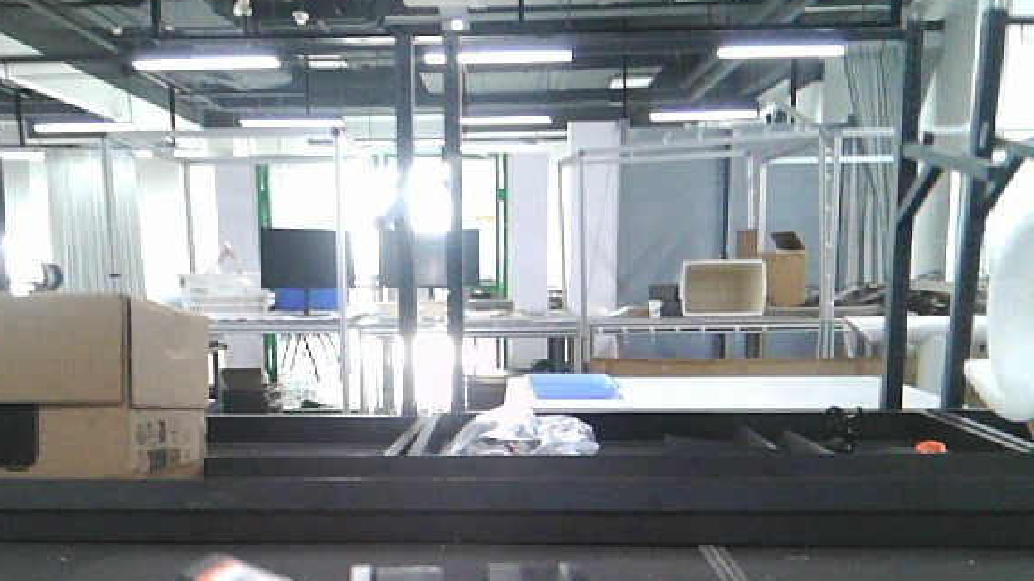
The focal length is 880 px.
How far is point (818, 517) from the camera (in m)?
0.992
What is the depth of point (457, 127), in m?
2.041
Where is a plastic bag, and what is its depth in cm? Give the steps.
Pixel: (507, 429)
Endpoints: (458, 430), (593, 430)
Span in pixels = 593 - 458 = 135 px
True span ≈ 27.7 cm
Distance = focal length · true span / span in pixels = 880 · 27.7 / 135 = 180.6 cm
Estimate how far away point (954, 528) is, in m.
0.982
